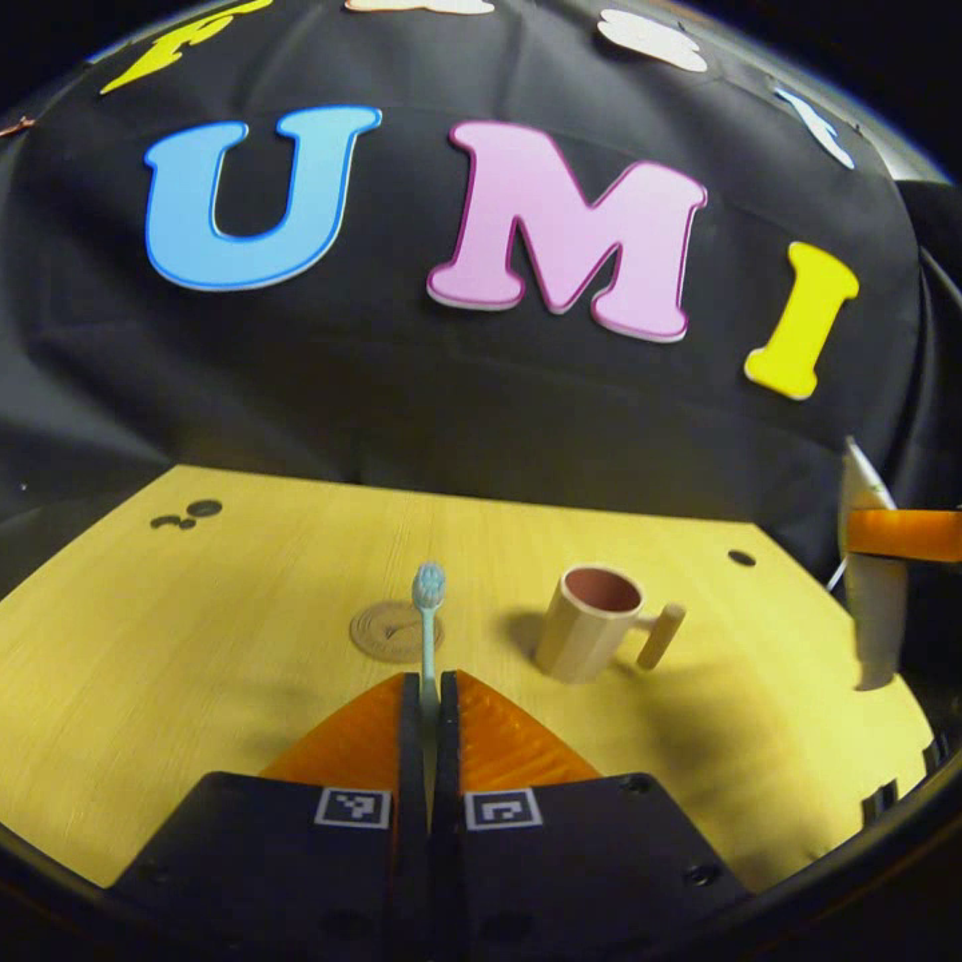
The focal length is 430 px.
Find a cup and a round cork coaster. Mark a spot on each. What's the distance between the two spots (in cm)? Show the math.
Cup: at (599, 596), depth ≈ 36.1 cm
Round cork coaster: at (390, 623), depth ≈ 40.5 cm
Offset in the image plane ≈ 19.8 cm
Depth offset = 40.5 - 36.1 = 4.4 cm
Distance = sqrt(offset in the image plane^2 + depth offset^2) = sqrt(19.8^2 + 4.4^2) = 20.3 cm
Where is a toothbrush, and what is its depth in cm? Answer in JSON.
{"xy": [432, 583], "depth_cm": 15.9}
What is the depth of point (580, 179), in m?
0.38
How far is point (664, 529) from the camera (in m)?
0.64
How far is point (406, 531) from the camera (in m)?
0.57
